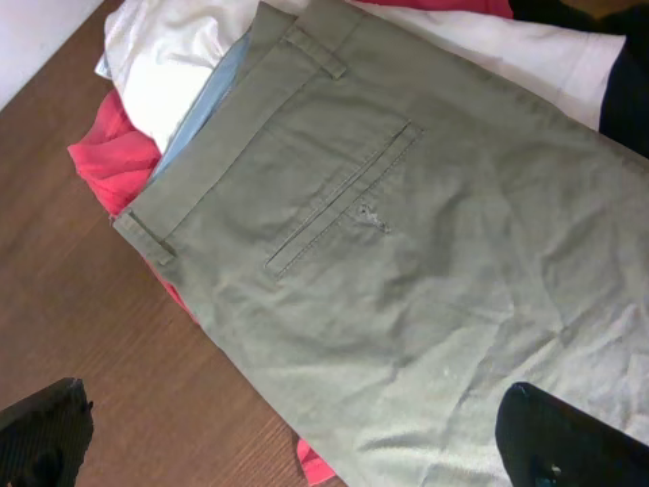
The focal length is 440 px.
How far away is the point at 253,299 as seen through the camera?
11.00 inches

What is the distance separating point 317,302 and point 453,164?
0.397 ft

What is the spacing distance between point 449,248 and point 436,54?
0.129 metres

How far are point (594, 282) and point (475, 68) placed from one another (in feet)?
0.488

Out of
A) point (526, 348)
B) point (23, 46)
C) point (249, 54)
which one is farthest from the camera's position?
point (23, 46)

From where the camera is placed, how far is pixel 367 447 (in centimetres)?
25.9

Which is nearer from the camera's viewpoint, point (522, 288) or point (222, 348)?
point (522, 288)

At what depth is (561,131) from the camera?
275 mm

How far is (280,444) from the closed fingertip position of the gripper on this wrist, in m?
0.226

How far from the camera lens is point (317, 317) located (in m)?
0.272

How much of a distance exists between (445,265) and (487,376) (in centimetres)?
6.7

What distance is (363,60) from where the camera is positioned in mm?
299

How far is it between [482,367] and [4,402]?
34.7 cm

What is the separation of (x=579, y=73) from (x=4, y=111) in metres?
0.453

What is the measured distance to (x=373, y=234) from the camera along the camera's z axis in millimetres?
277

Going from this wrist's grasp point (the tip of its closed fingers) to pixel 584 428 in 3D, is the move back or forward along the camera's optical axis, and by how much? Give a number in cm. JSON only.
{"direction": "back", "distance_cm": 2.1}

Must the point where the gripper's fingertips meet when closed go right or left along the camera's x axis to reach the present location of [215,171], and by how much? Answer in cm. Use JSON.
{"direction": "left", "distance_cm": 7.0}

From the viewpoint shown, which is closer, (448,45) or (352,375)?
(352,375)

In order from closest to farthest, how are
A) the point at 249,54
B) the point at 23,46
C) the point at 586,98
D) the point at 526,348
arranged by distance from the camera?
the point at 526,348 → the point at 586,98 → the point at 249,54 → the point at 23,46

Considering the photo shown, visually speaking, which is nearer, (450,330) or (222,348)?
(450,330)

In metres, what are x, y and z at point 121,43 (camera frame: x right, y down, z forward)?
(-0.158, -0.154, 0.326)

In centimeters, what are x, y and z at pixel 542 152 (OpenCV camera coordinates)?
(13.2, -5.5, 27.4)

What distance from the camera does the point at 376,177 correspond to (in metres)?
0.284

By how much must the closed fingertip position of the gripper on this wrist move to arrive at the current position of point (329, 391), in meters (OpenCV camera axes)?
(0.009, 0.054, 0.170)

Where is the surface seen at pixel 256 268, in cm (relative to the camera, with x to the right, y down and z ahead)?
(-4.5, 1.6, 28.3)

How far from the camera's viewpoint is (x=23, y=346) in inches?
12.88

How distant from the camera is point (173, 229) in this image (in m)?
0.304
